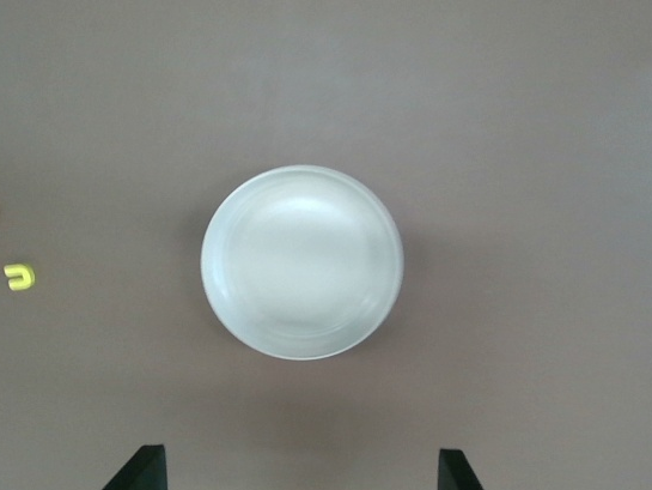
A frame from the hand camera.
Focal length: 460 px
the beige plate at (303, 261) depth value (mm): 481
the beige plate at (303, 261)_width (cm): 20.1
